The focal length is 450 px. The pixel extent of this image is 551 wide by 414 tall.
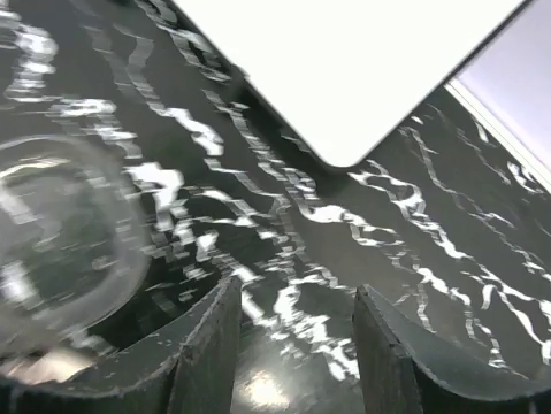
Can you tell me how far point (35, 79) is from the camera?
1.214ft

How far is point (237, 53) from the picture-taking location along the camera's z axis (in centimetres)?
36.7

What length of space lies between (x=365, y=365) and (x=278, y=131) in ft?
0.96

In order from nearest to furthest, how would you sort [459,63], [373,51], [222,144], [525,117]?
[459,63] < [373,51] < [222,144] < [525,117]

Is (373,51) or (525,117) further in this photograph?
(525,117)

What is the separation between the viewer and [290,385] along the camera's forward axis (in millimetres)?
337

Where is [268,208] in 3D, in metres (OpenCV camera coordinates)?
(-0.005, 0.002, 0.372)

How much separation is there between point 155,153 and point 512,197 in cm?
32.4

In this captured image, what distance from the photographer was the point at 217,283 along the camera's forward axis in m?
0.35

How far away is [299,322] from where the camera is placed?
0.35 m

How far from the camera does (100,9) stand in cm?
39.5

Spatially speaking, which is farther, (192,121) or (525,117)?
(525,117)

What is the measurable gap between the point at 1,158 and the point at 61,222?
67mm

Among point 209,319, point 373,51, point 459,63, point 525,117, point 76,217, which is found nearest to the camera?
point 209,319

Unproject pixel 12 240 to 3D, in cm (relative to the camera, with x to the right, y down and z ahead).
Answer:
(-19.1, 2.5, 33.4)

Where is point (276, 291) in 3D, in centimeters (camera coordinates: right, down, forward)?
(0.1, 6.7, 35.5)

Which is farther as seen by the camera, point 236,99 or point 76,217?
point 236,99

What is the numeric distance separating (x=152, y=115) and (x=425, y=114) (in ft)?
0.80

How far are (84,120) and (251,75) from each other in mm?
137

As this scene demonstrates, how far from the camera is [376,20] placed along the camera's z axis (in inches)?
12.29

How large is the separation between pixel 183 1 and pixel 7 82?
15.1cm

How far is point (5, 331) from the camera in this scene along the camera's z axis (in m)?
0.32

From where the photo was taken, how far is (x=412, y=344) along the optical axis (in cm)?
9.0
